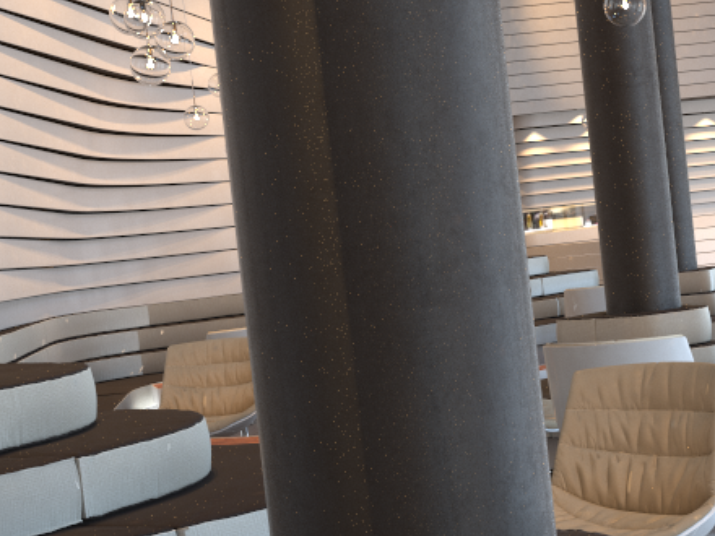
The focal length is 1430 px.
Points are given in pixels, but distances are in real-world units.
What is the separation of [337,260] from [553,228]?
61.8 ft

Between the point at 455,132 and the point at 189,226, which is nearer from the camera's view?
the point at 455,132

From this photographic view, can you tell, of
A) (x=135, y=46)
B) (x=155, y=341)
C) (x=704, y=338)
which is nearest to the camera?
(x=704, y=338)

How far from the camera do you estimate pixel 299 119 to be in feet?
5.68

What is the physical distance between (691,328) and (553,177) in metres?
13.1

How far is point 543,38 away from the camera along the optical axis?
19092mm

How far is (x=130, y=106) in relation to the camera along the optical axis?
10.5 metres

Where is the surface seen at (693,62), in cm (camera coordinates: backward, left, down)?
(-1904, -453, -278)

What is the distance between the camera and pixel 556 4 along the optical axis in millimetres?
19085

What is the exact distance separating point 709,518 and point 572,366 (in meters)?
1.48

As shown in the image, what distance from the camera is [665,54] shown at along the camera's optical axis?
11153mm

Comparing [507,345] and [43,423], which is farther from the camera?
[43,423]

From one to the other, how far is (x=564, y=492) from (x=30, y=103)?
5.54m

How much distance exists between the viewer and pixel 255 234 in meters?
1.80

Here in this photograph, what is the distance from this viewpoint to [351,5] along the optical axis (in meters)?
1.71

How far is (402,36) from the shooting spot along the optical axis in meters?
1.72

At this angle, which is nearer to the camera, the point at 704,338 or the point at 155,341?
the point at 704,338

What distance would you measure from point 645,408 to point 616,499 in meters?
0.27

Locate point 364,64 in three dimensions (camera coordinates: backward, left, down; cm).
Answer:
(-171, -1, -24)

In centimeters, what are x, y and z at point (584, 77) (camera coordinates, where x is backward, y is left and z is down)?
(-704, -112, -95)

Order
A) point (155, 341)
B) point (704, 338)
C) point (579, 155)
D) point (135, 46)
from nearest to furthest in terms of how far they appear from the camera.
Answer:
point (704, 338) → point (135, 46) → point (155, 341) → point (579, 155)

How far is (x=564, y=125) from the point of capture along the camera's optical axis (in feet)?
64.1

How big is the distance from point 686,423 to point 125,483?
1512mm
